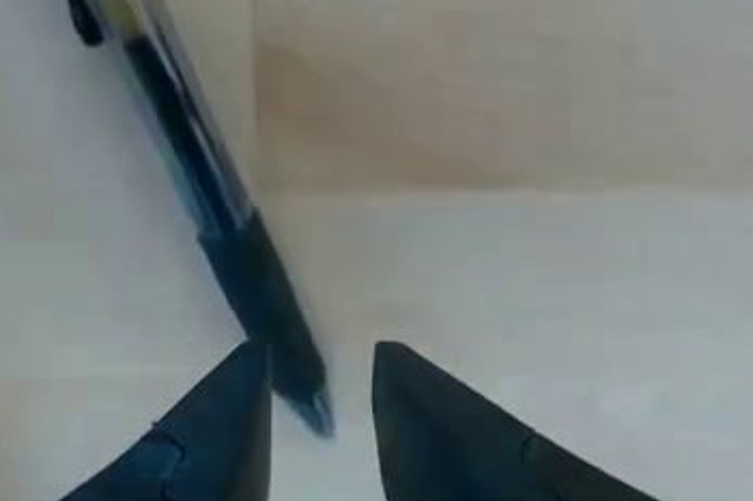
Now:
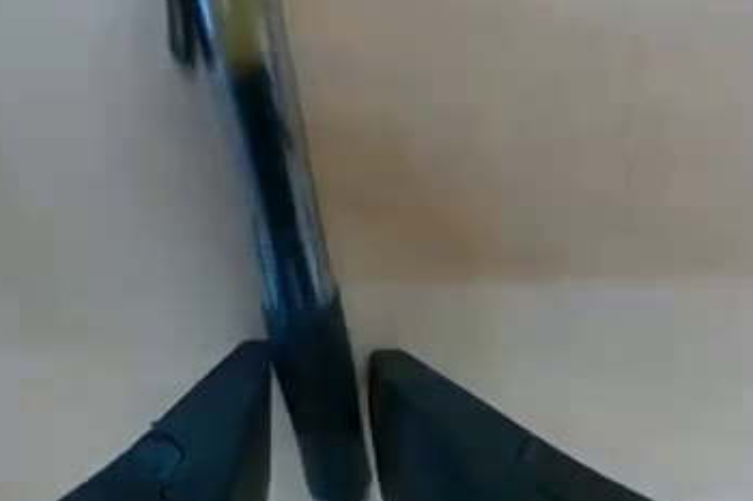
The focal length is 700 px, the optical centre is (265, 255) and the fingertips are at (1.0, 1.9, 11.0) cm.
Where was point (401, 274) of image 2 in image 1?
[345, 183]
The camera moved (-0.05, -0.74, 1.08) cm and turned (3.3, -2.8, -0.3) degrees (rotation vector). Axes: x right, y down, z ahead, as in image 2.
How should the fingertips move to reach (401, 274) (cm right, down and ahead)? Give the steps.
Same point in image 1: (345, 183)
Lens distortion: small
With the camera's turn undone = (345, 183) rotated by (-3.3, 2.8, 0.3) degrees = (380, 224)
Disparity in y = 224 - 274 = -50 px
Pixels from centre = 224 - 255 = -31 px
Depth = (focal length * move down - pixels from centre * move ahead) / disparity = (700 * (-0.74) - (-31) * 1.08) / (-50) = (-518 - (-33.48)) / (-50) = -484.52 / (-50) = 9.7 cm
Right of the camera = (x - centre x) * depth / focal length = (401 - 265) * 9.7 / 700 = 1.9 cm
Down from the camera = (y - centre y) * depth / focal length = (274 - 255) * 9.7 / 700 = 0.3 cm
Offset = (right, down, depth) - fingertips = (1.9, 0.3, 9.7) - (1.0, 1.9, 11.0) = (0.9, -1.6, -1.3) cm
Between the fingers? no
